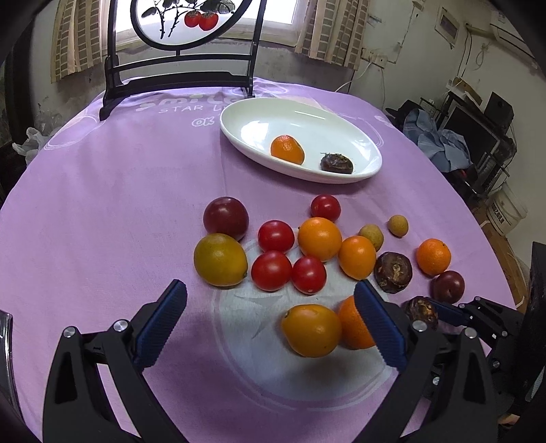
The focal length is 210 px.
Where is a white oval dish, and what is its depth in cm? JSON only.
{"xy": [259, 119], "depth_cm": 33.2}
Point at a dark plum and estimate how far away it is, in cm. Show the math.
Location: (226, 218)
Edge pixels: (204, 211), (248, 222)
Apparent size = sqrt((248 - 204)^2 + (222 - 211)^2) = 45 px
Real size ≈ 3.8 cm
Depth = focal length * real size / apparent size = 210 * 3.8 / 45 = 17.7 cm
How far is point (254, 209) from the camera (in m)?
0.21
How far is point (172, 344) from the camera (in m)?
0.12
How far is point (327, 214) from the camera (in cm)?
20.1
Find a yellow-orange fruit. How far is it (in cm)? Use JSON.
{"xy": [311, 330], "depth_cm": 11.7}
